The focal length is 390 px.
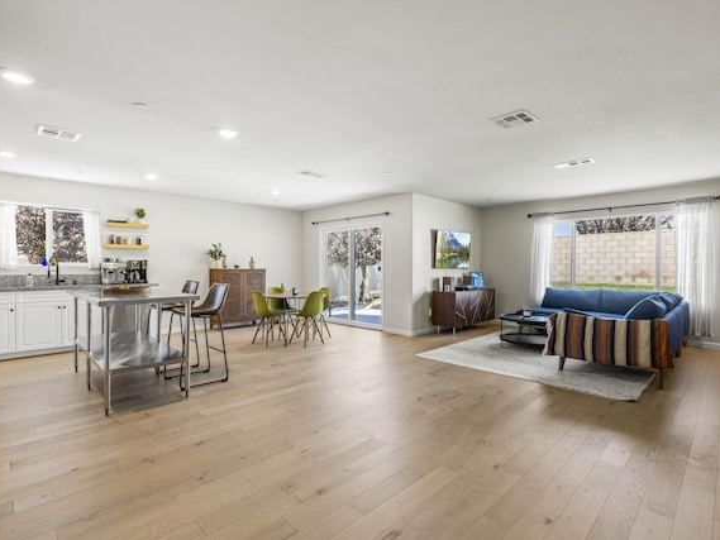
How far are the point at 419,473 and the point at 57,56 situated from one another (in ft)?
11.0

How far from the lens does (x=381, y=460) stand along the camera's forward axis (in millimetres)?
2408

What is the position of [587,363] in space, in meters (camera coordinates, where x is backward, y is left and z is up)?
(-4.82, -2.80, -1.15)

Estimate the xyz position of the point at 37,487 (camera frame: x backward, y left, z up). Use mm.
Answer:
(-2071, 1760, -1187)

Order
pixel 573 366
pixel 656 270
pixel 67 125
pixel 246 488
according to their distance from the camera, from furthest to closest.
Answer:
pixel 656 270 → pixel 573 366 → pixel 67 125 → pixel 246 488

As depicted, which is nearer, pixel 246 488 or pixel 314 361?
pixel 246 488

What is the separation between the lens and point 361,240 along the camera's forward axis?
7.76 m

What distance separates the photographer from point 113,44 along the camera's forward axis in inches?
87.7

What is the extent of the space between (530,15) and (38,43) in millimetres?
2752

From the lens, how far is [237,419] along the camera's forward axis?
304 cm

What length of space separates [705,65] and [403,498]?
10.4ft

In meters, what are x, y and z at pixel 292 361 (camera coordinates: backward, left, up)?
(-4.92, 0.86, -1.16)

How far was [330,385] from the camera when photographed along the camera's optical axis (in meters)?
3.93

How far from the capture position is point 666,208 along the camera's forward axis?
623 cm

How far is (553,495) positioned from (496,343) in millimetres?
4130

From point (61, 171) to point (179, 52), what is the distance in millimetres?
4088

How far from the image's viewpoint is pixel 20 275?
5376 millimetres

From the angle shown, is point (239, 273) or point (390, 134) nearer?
point (390, 134)

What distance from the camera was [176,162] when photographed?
4.71 meters

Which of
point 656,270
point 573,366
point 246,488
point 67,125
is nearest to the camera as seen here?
point 246,488

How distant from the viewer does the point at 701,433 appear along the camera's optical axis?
9.46 ft

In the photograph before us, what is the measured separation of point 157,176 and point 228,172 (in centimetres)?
110

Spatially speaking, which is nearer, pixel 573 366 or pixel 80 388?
pixel 80 388
